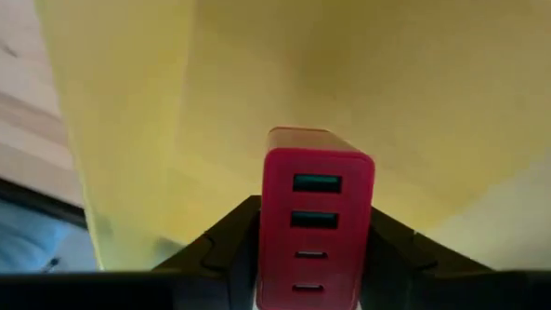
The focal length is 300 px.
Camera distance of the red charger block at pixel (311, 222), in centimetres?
7.8 cm.
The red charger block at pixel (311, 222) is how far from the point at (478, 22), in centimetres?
9.4 cm.
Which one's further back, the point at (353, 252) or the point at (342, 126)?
The point at (342, 126).
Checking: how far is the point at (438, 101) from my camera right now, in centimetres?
13.0 cm.
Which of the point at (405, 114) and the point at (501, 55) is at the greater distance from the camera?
The point at (405, 114).
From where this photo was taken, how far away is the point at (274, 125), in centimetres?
15.0 cm.
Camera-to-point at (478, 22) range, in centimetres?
10.6 cm.
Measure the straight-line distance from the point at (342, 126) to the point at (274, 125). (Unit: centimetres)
3.3 cm.
